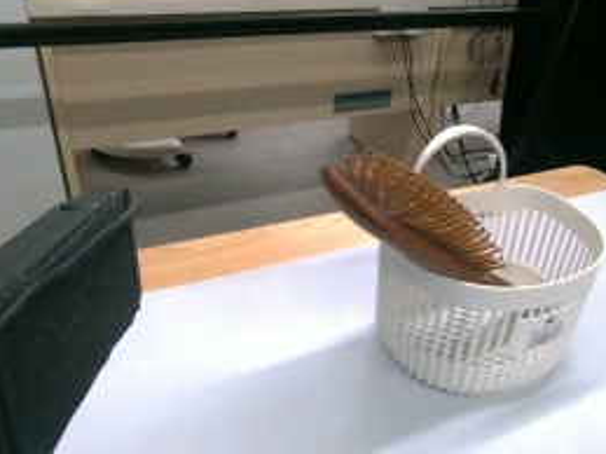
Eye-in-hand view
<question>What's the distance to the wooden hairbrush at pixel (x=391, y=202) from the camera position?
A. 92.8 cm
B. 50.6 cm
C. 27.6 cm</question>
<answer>C</answer>
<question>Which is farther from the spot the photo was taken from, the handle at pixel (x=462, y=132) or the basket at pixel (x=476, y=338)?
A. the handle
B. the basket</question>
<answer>A</answer>
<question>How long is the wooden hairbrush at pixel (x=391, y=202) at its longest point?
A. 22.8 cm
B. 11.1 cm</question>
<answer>B</answer>
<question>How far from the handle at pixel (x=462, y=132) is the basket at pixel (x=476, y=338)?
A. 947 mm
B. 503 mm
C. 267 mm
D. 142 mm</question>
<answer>D</answer>
